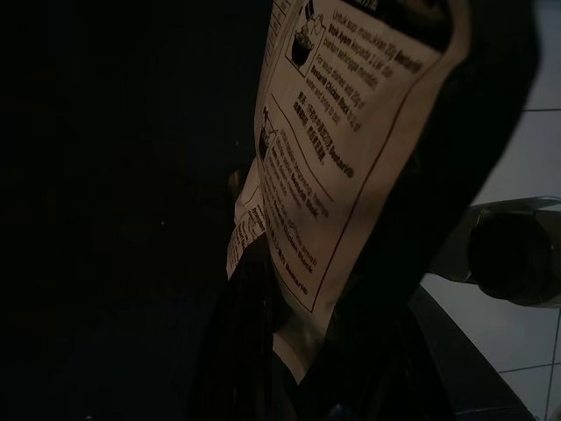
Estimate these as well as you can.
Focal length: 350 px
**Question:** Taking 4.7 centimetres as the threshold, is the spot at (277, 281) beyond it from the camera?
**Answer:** Yes.

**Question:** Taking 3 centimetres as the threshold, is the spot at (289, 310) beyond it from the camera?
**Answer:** Yes.

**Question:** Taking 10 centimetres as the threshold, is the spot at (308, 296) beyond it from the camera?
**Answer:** No.

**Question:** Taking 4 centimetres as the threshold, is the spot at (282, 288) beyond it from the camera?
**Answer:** Yes.

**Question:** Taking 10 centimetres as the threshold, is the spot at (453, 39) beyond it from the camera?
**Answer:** No.

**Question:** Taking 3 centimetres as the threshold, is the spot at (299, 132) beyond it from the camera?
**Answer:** Yes.

